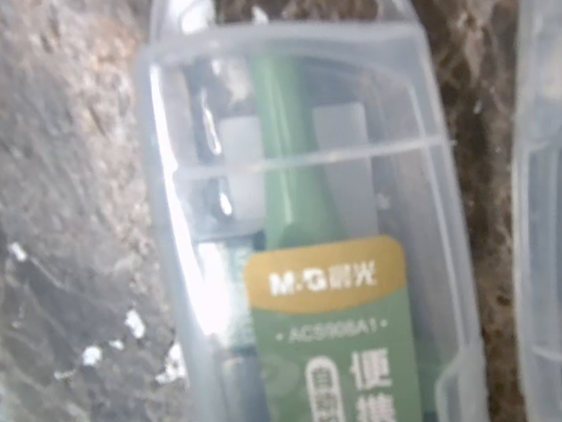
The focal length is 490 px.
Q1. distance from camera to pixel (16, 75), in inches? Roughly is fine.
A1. Around 4 in.

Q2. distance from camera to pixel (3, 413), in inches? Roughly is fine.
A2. Around 4 in.

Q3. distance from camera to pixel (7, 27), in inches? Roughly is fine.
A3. Around 4 in.

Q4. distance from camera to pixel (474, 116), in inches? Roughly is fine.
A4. Around 3 in.

